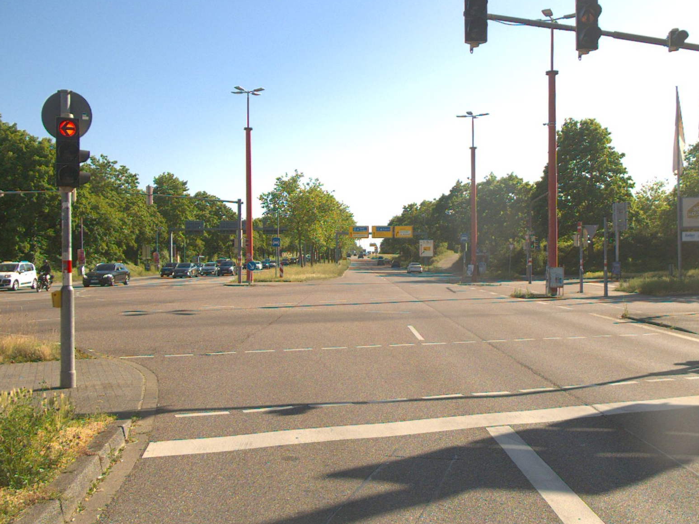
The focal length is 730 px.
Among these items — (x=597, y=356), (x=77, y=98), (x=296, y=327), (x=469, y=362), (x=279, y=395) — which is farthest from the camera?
(x=296, y=327)

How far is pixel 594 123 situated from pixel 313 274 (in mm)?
32554

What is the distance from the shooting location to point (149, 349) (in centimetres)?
1313

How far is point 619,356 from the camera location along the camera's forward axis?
12234mm

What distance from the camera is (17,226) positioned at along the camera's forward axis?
2501 inches

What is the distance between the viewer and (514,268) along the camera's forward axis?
77.5 metres

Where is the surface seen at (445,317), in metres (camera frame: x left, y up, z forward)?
(-2.64, -1.45, 19.89)

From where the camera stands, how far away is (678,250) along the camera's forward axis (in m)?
69.9

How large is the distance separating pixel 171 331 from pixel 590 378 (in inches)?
372

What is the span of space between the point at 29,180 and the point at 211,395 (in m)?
63.0

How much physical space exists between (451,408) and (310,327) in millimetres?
9658

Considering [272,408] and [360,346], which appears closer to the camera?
[272,408]

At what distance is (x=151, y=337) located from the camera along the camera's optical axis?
15.0 metres

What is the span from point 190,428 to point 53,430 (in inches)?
64.3

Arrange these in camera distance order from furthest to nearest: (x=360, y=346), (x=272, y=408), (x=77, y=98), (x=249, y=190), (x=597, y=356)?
(x=249, y=190), (x=360, y=346), (x=597, y=356), (x=77, y=98), (x=272, y=408)

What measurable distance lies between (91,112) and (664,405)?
7.56m

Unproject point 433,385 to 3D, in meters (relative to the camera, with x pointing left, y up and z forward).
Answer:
(-1.06, -1.48, 9.16)

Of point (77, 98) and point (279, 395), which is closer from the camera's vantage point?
point (279, 395)

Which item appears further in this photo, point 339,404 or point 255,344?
point 255,344

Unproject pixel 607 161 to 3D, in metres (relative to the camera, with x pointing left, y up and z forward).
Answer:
(-25.42, 9.44, 71.21)

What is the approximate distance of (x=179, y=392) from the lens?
8.70 meters

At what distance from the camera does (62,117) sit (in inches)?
350

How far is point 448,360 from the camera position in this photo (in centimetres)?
1161
